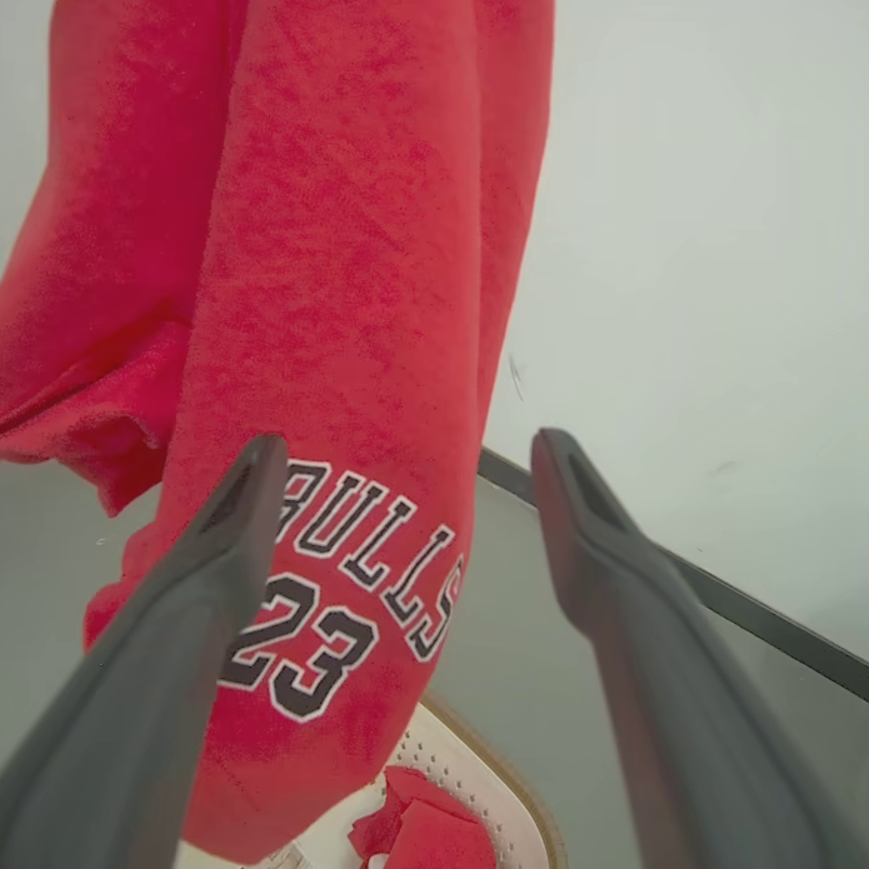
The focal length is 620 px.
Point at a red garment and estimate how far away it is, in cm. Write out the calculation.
Pixel: (423, 829)
Edges: (354, 823), (482, 823)
Size in the image = 482 - 354 = 128 px
Physical size ≈ 9.0 cm
Depth = focal length × physical size / size in the image = 620 × 9.0 / 128 = 43.6 cm
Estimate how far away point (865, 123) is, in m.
0.484
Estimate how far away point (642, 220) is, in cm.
59.4
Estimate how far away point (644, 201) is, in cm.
57.9
